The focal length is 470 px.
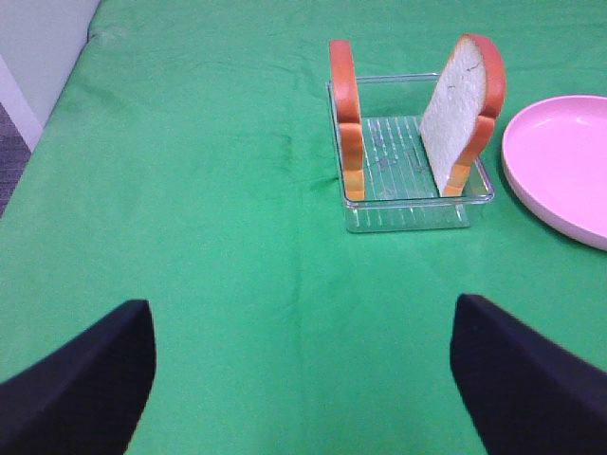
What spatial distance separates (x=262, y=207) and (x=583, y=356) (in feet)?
0.986

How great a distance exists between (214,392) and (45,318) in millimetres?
160

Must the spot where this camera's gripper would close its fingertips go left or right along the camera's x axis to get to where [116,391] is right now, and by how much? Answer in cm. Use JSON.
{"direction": "left", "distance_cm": 3.8}

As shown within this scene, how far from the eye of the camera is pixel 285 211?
0.464 meters

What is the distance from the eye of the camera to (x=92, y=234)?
44.8 cm

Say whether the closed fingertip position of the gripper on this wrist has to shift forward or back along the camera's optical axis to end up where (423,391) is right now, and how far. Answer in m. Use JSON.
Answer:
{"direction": "forward", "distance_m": 0.229}

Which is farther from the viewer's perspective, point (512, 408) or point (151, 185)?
point (151, 185)

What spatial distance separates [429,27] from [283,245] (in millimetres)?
440

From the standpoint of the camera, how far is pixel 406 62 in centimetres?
63.3

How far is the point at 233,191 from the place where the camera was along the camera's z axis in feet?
1.584

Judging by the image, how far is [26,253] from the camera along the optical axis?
0.434 metres

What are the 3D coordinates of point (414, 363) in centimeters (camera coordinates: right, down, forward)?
(8.7, 12.1, 36.3)

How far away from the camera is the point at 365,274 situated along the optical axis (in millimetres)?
416

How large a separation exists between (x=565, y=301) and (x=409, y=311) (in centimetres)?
13.2

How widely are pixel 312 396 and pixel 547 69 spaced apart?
1.717 ft

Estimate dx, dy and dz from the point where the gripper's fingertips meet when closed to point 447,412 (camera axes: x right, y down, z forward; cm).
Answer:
(10.5, 11.7, 21.9)

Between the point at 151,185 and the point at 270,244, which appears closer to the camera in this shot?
the point at 270,244

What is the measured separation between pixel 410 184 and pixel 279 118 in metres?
0.179

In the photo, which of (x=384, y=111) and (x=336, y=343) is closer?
(x=336, y=343)

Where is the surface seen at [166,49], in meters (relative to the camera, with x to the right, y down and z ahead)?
(-0.189, -0.220, 0.658)

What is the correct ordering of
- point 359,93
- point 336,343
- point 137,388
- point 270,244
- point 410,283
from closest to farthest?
point 137,388 < point 336,343 < point 410,283 < point 270,244 < point 359,93

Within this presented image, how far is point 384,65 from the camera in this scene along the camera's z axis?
0.628 meters

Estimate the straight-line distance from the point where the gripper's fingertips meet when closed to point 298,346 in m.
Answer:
0.264

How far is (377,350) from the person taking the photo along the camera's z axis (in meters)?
0.370

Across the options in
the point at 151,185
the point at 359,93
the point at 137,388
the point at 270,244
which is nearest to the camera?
the point at 137,388

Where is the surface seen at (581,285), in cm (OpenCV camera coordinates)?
(24.1, 6.8, 40.6)

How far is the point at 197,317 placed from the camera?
39.0cm
